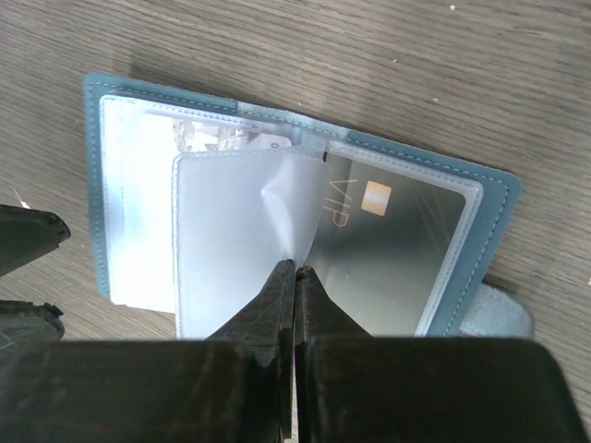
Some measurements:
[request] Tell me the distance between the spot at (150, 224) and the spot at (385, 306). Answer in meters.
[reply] 0.098 m
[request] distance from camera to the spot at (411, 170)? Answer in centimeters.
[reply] 13.3 cm
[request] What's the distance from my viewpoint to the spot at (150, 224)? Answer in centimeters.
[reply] 15.8 cm
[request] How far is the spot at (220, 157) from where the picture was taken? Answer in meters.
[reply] 0.141 m
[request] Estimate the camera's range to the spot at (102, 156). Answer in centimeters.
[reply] 15.2 cm
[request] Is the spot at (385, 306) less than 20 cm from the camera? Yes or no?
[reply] Yes
